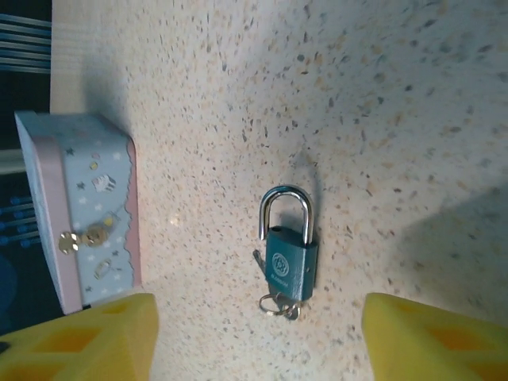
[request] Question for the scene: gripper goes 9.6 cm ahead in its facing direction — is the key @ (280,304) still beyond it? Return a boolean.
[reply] false
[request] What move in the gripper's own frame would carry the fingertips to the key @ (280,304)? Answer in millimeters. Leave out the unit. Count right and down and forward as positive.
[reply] 10, 38, 39
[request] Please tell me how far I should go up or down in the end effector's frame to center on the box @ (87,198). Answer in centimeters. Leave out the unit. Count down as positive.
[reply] 4.8
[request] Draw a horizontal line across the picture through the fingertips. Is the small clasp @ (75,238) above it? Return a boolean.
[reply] true
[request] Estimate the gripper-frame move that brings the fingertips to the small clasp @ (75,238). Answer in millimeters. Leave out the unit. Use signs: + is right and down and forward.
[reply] -160, 83, 156
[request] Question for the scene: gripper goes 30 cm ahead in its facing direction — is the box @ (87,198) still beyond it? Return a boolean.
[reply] false
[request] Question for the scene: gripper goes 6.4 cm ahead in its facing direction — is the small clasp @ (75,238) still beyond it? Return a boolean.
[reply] true
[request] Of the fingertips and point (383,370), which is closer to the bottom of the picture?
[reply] point (383,370)
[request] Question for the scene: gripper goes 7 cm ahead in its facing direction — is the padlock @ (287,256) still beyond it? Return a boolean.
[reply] false
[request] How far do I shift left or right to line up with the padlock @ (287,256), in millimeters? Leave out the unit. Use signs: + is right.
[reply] 12
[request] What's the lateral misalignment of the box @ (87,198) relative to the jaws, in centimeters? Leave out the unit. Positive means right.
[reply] -14.6
